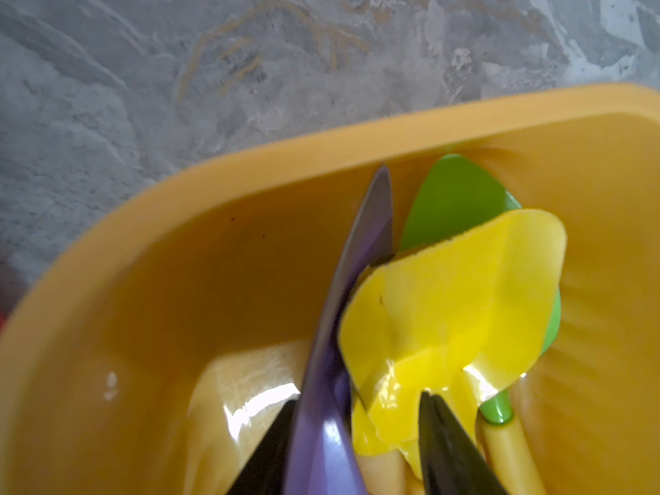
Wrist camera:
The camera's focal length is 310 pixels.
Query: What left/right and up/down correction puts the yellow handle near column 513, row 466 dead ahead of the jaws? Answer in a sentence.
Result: To face the yellow handle near column 513, row 466 head-on, the hand should translate 61 millimeters to the right and 50 millimeters down.
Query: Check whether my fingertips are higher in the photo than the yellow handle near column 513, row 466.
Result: Yes.
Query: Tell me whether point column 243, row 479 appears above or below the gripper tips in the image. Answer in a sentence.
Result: Point column 243, row 479 appears below the gripper tips in the image.
